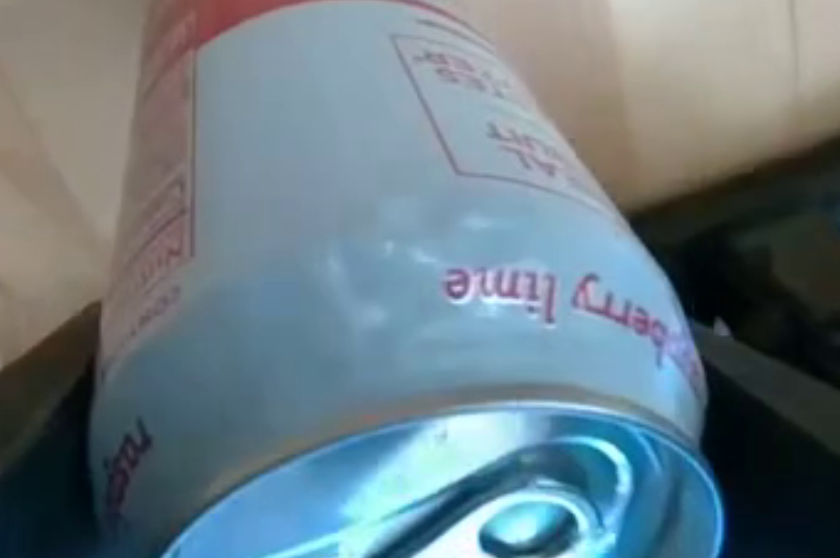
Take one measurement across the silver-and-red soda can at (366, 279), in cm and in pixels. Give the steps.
True span ~ 5.7 cm
Opposite edges: (112, 279), (665, 279)
Span in pixels = 665 - 112 = 553 px
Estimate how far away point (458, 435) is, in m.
0.070
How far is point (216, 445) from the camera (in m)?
0.066
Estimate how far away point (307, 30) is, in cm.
10.3
